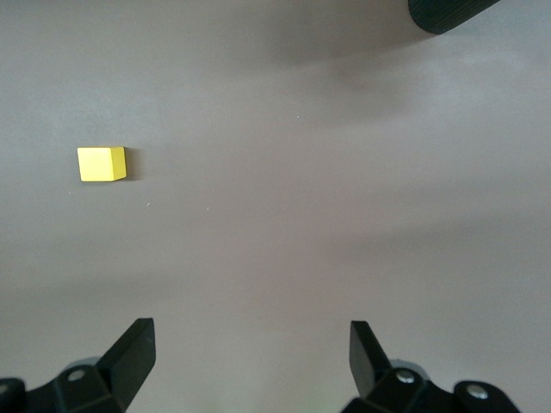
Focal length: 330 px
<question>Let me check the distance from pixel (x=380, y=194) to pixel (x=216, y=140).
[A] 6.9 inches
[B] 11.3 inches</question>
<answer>[B]</answer>
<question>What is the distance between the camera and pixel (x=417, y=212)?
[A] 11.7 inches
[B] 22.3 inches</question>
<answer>[B]</answer>
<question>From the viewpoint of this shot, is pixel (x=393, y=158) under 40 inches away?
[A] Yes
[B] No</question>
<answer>[A]</answer>
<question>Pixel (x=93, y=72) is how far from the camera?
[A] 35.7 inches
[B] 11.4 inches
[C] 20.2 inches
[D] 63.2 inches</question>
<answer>[C]</answer>
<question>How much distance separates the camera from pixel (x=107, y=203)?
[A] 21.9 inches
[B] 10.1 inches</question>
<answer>[A]</answer>
